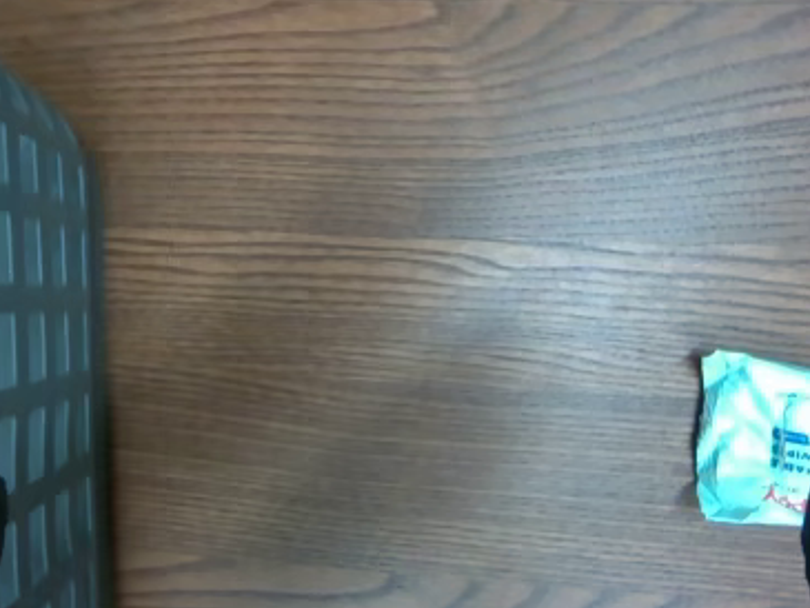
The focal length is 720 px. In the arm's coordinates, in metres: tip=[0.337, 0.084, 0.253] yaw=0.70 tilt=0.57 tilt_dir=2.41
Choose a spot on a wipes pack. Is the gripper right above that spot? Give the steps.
Wipes pack: at (786, 411)
Going straight down, the gripper lands at: (428, 368)
Gap right in the picture ≈ 0.157 m
Gap up in the picture ≈ -0.015 m
Picture right, in the arm's axes = (cos(yaw), sin(yaw)) = (cos(0.70), sin(0.70)) = (0.765, 0.644)
Picture up, in the arm's axes = (-sin(yaw), cos(yaw)) = (-0.644, 0.765)
Move = gap right · picture right + gap up · picture up = 0.157 · (0.765, 0.644) + (-0.015) · (-0.644, 0.765) = (0.130, 0.090) m
Goal = tip + move = (0.337, 0.084) + (0.130, 0.090) = (0.467, 0.174) m
Distance to move = √(0.130² + 0.090²) = 0.158 m
Lined up (within 0.02 m)? 0.158 ≥ 0.02, so no
